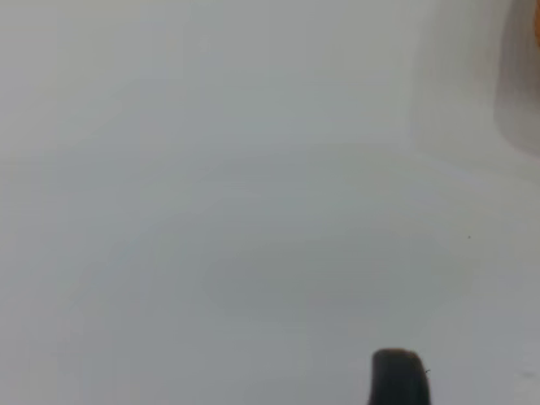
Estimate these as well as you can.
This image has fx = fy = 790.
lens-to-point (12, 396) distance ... 49.3 cm
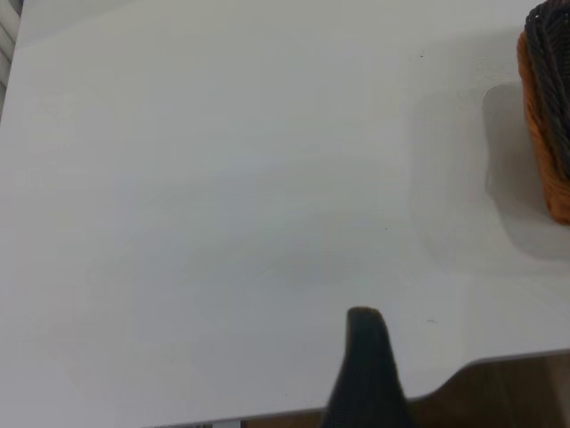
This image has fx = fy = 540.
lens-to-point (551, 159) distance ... 43.7 cm
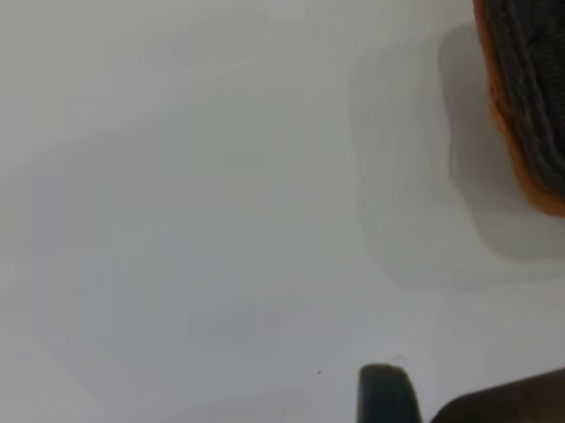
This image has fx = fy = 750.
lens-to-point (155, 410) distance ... 53.5 cm
